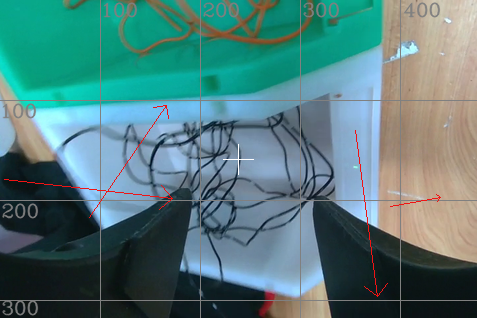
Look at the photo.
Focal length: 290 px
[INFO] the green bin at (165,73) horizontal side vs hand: Left.
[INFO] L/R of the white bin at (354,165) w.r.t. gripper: Right.
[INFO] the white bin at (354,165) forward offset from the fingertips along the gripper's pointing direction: 1.1 centimetres.
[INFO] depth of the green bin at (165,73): 11.0 centimetres.
